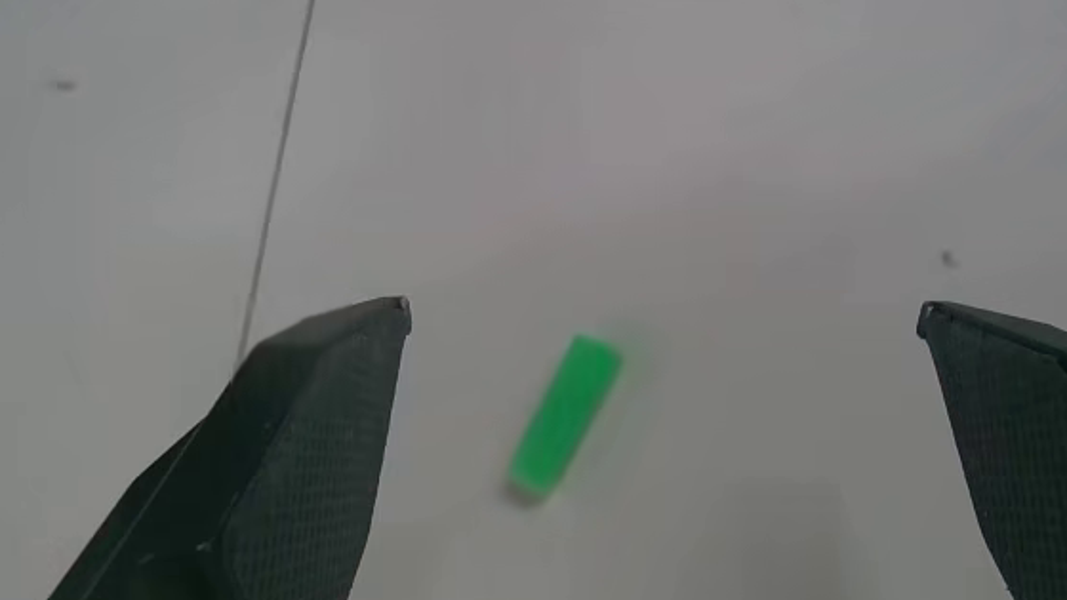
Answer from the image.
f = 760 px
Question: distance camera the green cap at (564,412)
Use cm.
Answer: 15.0

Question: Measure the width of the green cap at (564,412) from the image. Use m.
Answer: 0.012

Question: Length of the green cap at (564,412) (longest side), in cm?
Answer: 3.4

